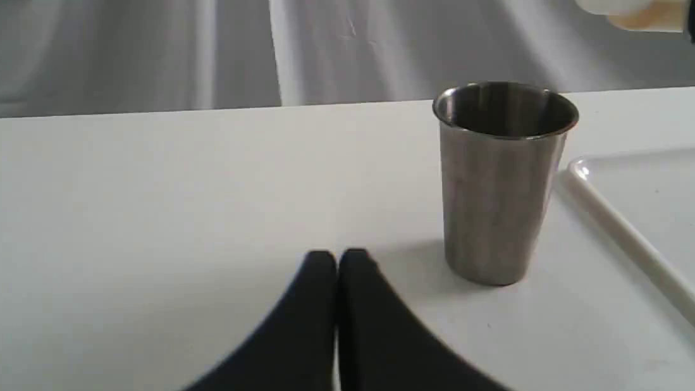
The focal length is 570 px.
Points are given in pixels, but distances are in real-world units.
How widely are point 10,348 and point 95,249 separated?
9.3 centimetres

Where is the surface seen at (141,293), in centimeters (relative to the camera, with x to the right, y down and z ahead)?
(-13.6, 6.5, 38.1)

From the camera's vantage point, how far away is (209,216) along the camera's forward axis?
45.2 centimetres

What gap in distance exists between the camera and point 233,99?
783 millimetres

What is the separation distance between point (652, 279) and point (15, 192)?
501mm

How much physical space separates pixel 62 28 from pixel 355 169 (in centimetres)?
49.2

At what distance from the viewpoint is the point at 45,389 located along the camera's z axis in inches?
12.58

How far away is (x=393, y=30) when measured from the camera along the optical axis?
0.785 metres

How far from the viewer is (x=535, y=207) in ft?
1.148

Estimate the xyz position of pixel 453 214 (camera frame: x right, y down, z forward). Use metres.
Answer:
(0.068, 0.012, 0.372)

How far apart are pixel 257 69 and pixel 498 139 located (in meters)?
0.527

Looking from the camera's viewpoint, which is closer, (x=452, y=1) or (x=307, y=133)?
(x=307, y=133)

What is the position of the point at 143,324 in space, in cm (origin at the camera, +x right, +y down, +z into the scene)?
(-12.7, 8.0, 35.9)

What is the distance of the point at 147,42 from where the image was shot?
2.468 feet

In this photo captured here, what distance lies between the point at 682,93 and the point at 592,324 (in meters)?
0.406

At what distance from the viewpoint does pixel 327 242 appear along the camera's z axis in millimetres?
423

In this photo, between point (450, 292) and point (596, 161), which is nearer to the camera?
point (450, 292)

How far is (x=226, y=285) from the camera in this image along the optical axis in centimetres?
38.7

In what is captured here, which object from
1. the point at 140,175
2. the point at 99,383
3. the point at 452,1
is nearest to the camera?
the point at 99,383

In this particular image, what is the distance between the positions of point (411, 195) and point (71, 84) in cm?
53.9

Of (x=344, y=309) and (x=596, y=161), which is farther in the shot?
(x=596, y=161)

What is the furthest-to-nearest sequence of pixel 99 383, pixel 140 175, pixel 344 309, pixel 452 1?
pixel 452 1 → pixel 140 175 → pixel 99 383 → pixel 344 309

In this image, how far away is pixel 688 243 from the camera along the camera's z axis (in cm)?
41.6
